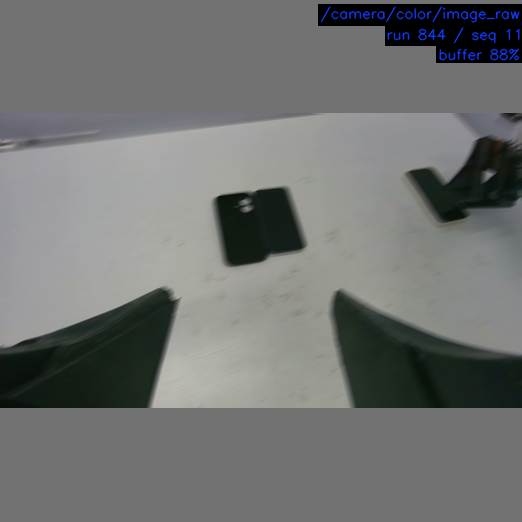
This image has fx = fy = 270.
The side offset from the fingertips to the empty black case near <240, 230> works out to 3 cm left.
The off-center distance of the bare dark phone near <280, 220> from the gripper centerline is 4 cm right.
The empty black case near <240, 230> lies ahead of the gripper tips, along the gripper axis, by 27 cm.
